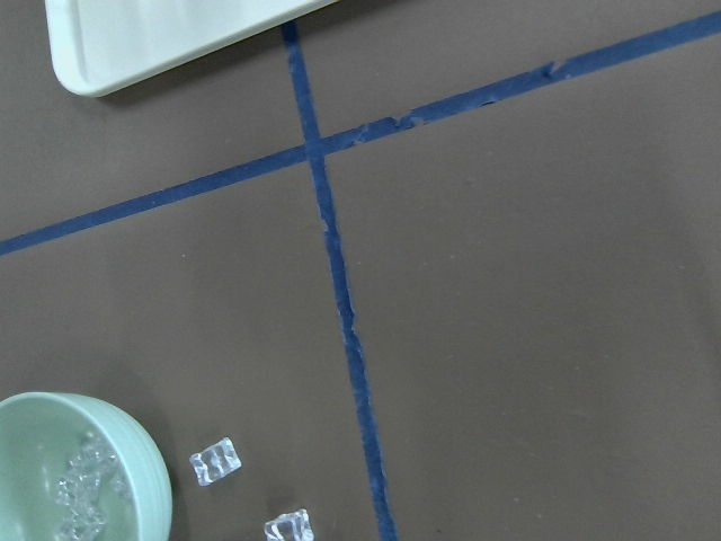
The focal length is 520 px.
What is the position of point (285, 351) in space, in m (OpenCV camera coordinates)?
(-0.044, 0.048, 0.301)

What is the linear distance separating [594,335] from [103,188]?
31.4 cm

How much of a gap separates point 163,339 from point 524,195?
0.232 meters

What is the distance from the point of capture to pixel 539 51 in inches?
10.38

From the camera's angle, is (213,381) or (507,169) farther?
(213,381)

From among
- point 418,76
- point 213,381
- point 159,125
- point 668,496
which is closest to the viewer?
point 668,496

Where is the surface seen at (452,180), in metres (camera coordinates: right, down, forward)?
(0.048, -0.046, 0.275)

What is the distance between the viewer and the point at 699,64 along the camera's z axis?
0.789 feet

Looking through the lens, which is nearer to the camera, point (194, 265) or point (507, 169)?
point (507, 169)

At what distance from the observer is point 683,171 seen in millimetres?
241

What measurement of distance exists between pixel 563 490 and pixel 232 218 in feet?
0.763

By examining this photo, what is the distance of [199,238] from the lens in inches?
12.72

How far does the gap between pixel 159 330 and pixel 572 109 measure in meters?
0.270

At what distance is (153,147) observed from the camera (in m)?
0.337

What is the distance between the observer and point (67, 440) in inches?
12.93

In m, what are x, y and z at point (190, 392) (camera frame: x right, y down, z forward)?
(-0.105, 0.076, 0.320)

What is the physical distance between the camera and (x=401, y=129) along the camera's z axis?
285mm

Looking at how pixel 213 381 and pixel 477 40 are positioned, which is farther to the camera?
pixel 213 381

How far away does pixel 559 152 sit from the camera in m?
0.258

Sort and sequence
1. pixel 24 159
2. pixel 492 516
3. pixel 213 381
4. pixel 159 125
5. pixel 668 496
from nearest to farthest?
pixel 668 496 → pixel 492 516 → pixel 213 381 → pixel 159 125 → pixel 24 159

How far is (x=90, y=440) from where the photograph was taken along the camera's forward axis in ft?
1.072

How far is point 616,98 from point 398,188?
4.52 inches

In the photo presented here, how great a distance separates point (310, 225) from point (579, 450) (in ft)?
0.595
